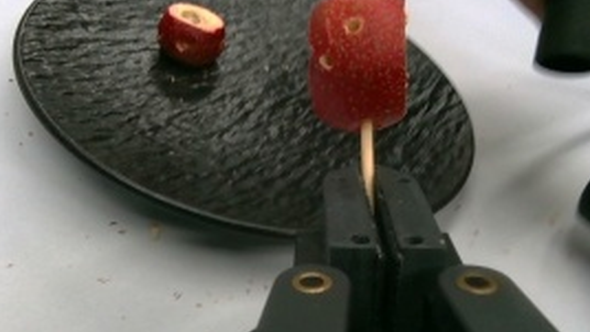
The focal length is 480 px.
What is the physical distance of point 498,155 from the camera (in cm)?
26.7

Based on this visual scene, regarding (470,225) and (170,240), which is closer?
(170,240)

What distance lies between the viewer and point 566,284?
8.03 inches

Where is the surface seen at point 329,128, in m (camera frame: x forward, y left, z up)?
(0.225, -0.016, 0.017)

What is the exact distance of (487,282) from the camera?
0.227ft

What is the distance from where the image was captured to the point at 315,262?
8.4cm

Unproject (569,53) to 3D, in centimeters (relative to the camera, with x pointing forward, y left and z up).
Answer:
(16.6, -9.8, 4.0)

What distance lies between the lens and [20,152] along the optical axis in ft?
0.58

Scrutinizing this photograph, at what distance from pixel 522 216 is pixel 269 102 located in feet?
0.45

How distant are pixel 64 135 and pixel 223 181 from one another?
54mm

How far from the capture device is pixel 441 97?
25.4 cm

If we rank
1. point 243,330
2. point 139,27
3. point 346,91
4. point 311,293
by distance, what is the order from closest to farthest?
point 311,293 < point 346,91 < point 243,330 < point 139,27

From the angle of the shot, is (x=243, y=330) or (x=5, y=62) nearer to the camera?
(x=243, y=330)

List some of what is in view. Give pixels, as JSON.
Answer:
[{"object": "skewer", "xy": [366, 157]}]

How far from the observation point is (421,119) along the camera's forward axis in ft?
0.79

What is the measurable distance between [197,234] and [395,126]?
0.377 feet

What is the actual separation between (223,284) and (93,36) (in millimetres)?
129

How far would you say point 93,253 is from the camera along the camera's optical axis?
0.16m
